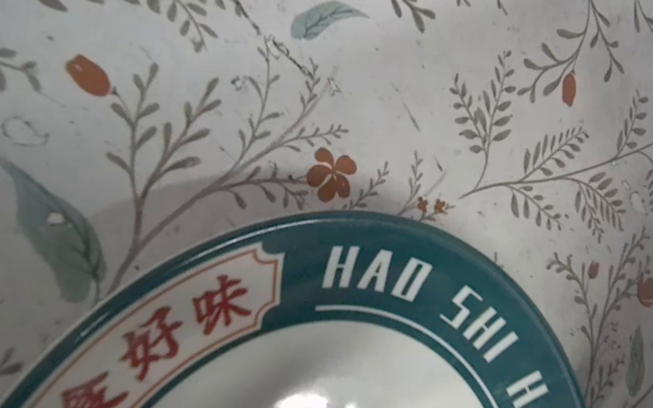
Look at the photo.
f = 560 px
[request] what depth is the spot at pixel (351,260) at
[reply] approximately 13.2 centimeters
[request] From where this photo was taken, how far away is the spot at pixel (380,175)?
[reply] approximately 15.9 centimeters
[request] If I drew a straight line from the spot at pixel (380,175) to the spot at pixel (306,352), how long would it be?
[reply] approximately 5.5 centimeters
[request] distance from camera to the spot at pixel (447,80)?
[reply] approximately 17.3 centimeters
[request] Which is farther away in this picture, the spot at pixel (306,352) or the spot at pixel (564,100)?
[reply] the spot at pixel (564,100)
